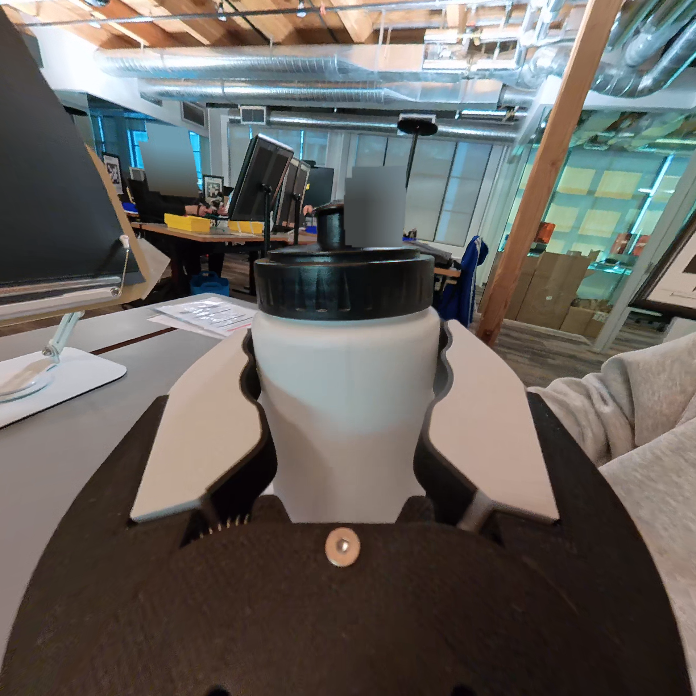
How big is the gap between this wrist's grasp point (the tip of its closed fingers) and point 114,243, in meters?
0.453

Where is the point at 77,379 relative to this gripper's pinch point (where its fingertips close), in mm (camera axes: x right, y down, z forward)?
(-401, 56, 290)

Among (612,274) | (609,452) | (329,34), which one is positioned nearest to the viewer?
(609,452)

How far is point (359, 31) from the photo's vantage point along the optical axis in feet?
12.379

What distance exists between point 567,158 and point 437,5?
11.172 ft

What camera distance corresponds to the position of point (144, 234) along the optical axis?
95.42 inches

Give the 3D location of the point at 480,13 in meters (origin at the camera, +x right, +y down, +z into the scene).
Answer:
(1.587, -4.007, 3.499)

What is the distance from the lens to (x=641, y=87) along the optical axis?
2.738 m

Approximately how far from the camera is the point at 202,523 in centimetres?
6.1

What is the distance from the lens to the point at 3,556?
0.747 ft

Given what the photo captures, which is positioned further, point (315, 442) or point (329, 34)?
point (329, 34)

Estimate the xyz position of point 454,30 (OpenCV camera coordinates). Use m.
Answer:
(1.215, -3.634, 3.347)

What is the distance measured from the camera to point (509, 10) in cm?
318.4

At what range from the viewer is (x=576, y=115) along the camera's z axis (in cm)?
213.7

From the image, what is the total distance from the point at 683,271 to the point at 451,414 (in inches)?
34.52

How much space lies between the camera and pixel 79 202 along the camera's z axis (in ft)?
1.275

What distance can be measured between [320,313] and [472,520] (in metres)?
0.065

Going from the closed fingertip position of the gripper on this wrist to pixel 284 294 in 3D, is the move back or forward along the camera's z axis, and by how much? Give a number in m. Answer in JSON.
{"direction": "back", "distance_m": 0.053}

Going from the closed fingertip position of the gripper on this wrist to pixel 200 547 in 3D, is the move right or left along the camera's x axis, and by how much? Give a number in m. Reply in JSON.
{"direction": "left", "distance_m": 0.024}

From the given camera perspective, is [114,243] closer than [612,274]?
Yes

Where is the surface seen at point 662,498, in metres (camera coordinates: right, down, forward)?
(0.245, 0.118, 0.227)

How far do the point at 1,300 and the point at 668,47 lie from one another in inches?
178.78

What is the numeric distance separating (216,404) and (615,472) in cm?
33.5

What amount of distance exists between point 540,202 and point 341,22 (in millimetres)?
4079

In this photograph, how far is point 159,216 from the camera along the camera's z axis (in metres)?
2.758

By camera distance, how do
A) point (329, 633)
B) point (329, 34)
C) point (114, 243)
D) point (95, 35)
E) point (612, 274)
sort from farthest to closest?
point (95, 35) > point (329, 34) > point (612, 274) > point (114, 243) > point (329, 633)

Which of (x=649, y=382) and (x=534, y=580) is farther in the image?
(x=649, y=382)
